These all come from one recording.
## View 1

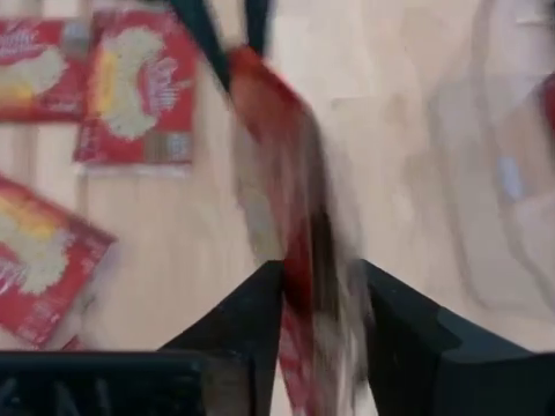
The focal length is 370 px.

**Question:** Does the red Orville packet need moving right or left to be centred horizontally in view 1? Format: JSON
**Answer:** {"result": "right"}

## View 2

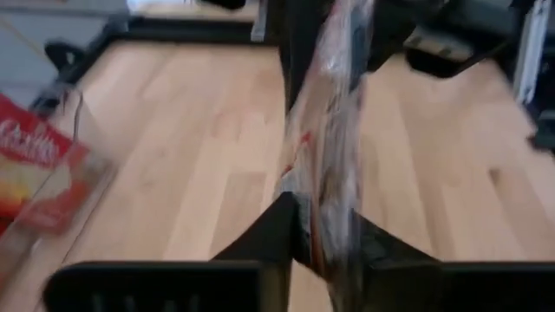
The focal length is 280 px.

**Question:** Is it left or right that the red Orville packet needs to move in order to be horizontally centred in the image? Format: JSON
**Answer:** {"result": "right"}

